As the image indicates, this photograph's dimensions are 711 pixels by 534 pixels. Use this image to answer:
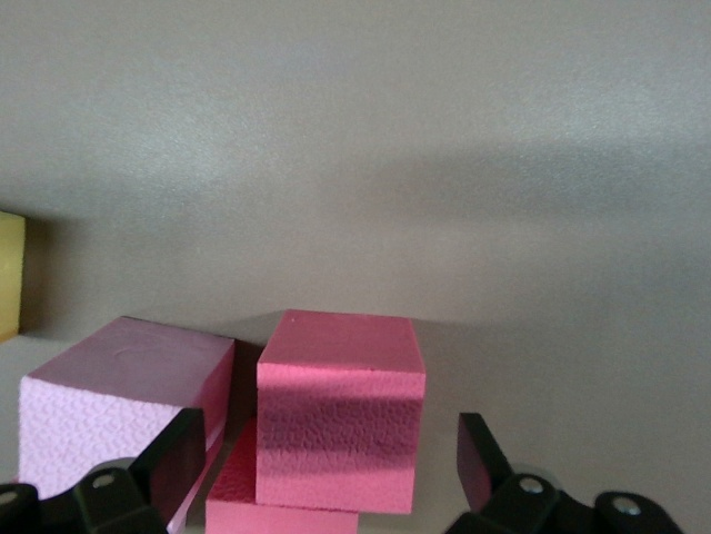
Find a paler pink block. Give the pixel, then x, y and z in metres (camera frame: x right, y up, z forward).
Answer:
(123, 412), at (-0.085, -0.050, 0.154)

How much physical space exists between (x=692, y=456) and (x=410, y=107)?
0.227 m

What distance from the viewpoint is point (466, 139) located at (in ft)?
0.621

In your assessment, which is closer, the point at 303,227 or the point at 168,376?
the point at 168,376

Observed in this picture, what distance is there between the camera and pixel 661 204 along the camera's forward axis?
19.3 centimetres

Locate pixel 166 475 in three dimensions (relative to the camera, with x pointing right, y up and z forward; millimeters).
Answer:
(-55, -58, 121)

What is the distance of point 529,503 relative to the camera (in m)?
0.099

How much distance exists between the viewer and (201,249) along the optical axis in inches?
8.06

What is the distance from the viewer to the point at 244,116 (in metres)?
0.190

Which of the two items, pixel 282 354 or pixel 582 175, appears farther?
pixel 582 175

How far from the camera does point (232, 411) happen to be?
22.4 centimetres

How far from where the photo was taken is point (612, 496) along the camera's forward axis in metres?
0.100

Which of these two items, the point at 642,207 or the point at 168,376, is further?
the point at 642,207

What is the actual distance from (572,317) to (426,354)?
0.238ft

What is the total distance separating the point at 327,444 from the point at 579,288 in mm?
136

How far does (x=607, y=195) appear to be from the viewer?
0.193 m

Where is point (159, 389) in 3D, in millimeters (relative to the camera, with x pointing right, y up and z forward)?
(-75, -45, 162)

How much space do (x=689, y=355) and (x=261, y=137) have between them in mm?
229
